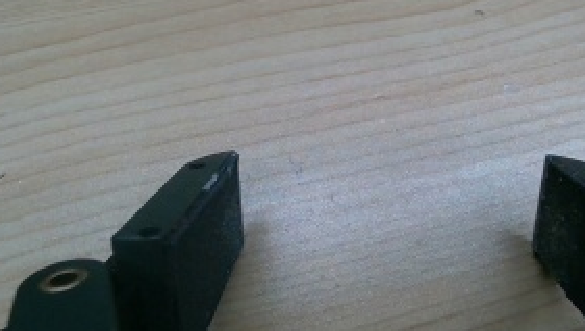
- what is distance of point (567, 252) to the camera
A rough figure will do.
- approx. 9 centimeters
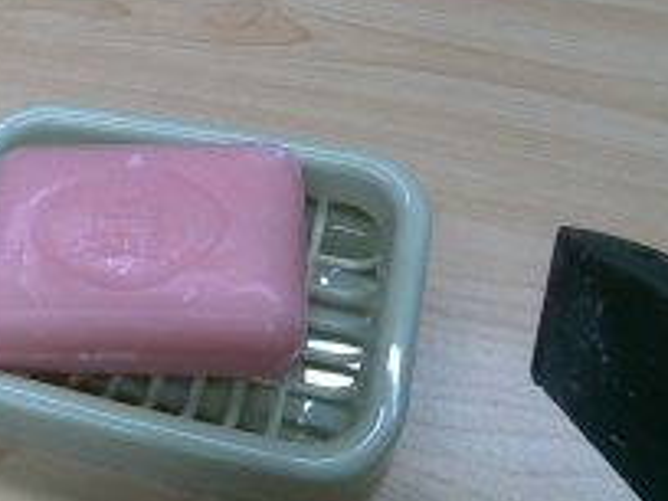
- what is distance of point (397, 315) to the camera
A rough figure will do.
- approx. 16 centimeters
